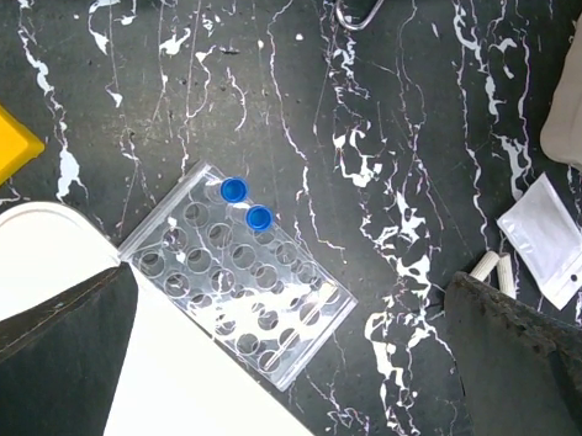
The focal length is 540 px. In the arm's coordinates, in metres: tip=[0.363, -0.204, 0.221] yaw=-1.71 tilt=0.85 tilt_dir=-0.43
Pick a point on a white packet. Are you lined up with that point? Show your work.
White packet: at (538, 226)
Where the gripper would land, going straight down: (192, 222)
Error right in the image ≈ 0.266 m
Error up in the image ≈ -0.009 m
Image right, in the arm's axes = (cos(yaw), sin(yaw)) = (cos(-1.71), sin(-1.71)) = (-0.139, -0.990)
Image up, in the arm's axes = (-sin(yaw), cos(yaw)) = (0.990, -0.139)
Move = error right * image right + error up * image up = 0.266 * (-0.139, -0.990) + (-0.009) * (0.990, -0.139) = (-0.046, -0.262) m
Target = tip + move = (0.363, -0.204) + (-0.046, -0.262) = (0.317, -0.466) m
Length of the move = sqrt((-0.046)^2 + (-0.262)^2) = 0.266 m
Lined up (within 0.02 m)? 0.266 >= 0.02, so no
